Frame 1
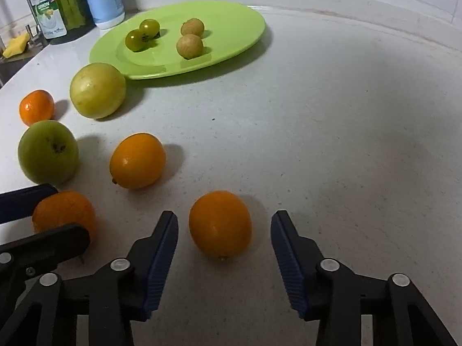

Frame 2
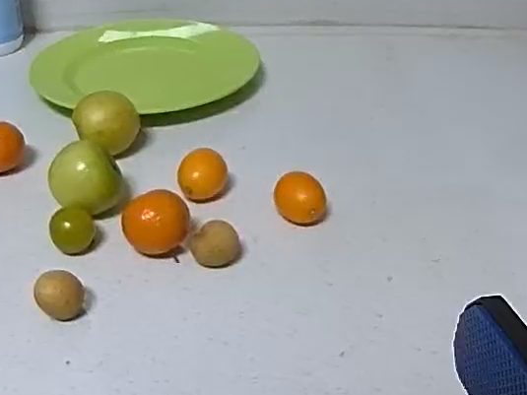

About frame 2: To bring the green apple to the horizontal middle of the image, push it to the right.
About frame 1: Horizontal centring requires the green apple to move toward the right.
